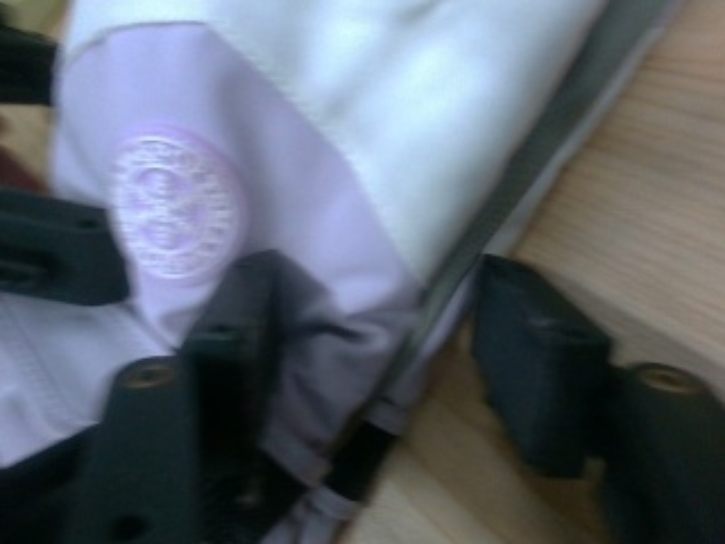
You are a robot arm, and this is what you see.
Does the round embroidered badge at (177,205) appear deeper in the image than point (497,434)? Nope.
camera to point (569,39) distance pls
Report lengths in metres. The depth is 0.086m.
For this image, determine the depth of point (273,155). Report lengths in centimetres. Depth: 8.8cm.
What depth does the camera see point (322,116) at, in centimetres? It's 8.6cm away.
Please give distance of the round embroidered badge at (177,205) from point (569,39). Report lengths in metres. About 0.074m.
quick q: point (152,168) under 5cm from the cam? Nope.
